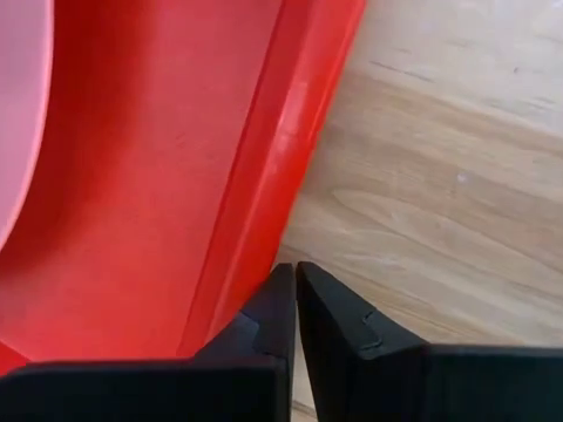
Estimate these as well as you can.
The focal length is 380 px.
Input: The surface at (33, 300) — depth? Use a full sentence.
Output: Relative to the camera, the surface at (33, 300) sits at a depth of 14.4 centimetres.
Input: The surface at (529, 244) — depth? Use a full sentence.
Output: Relative to the camera, the surface at (529, 244) sits at a depth of 10.0 centimetres.
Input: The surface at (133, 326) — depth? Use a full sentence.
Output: Relative to the camera, the surface at (133, 326) sits at a depth of 13.4 centimetres.
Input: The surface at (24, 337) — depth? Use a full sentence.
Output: Relative to the camera, the surface at (24, 337) sits at a depth of 15.0 centimetres.
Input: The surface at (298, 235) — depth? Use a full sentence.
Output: Relative to the camera, the surface at (298, 235) sits at a depth of 11.2 centimetres.
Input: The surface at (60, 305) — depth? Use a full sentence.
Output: Relative to the camera, the surface at (60, 305) sits at a depth of 14.1 centimetres.
